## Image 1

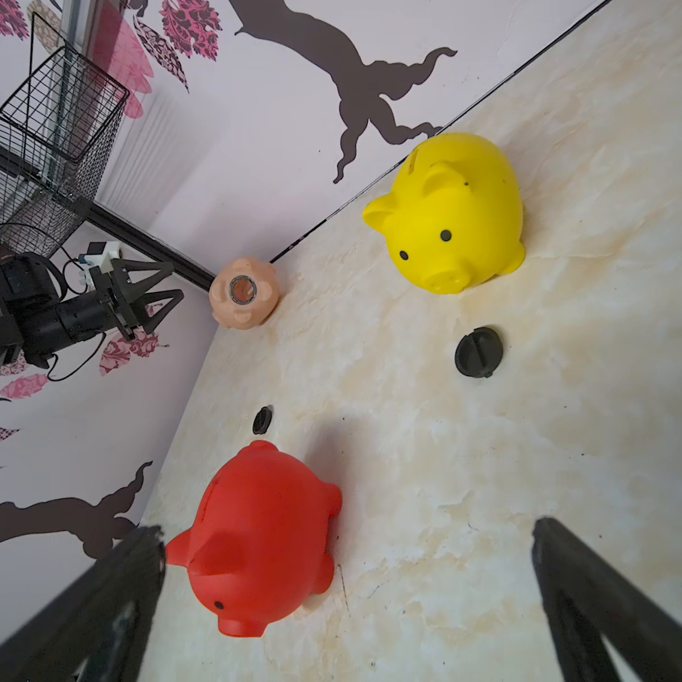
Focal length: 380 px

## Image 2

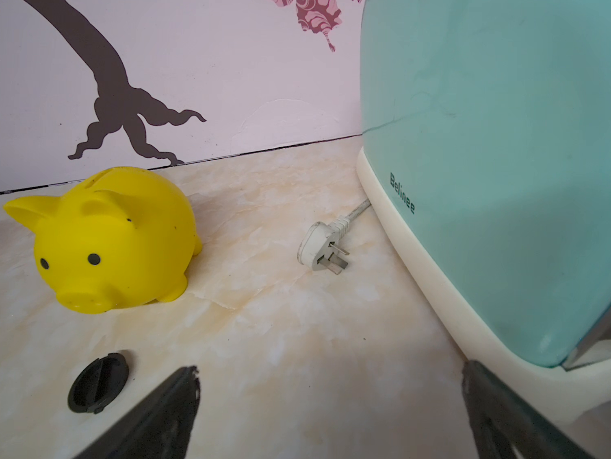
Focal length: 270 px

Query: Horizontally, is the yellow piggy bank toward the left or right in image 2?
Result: left
